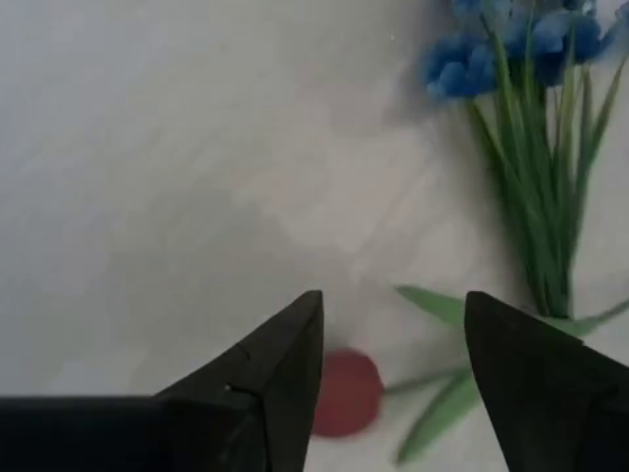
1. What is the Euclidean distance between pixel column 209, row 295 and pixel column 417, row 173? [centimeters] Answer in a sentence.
Measured point to point, pixel column 209, row 295 and pixel column 417, row 173 are 10.6 cm apart.
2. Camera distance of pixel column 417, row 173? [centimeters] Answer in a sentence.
From the lens, pixel column 417, row 173 is about 19.4 cm away.
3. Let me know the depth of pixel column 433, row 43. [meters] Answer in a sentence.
Pixel column 433, row 43 sits 0.196 m from the camera.
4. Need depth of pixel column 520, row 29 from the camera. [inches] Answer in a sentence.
From where the picture was taken, pixel column 520, row 29 is about 6.8 in away.
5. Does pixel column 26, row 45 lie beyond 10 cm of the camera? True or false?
true
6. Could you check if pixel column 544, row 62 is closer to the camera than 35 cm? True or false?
true
